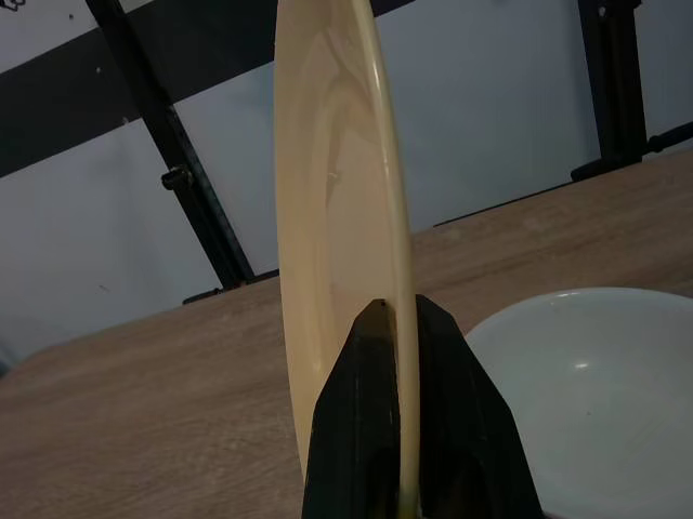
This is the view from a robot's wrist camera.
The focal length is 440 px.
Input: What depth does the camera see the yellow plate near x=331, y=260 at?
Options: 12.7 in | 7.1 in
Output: 7.1 in
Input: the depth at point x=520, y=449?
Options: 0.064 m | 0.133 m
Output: 0.064 m
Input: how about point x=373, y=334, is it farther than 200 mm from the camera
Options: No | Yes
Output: No
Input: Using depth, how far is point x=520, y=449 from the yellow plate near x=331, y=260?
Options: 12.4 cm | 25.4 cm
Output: 12.4 cm
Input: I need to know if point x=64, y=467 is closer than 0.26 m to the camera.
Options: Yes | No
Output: No
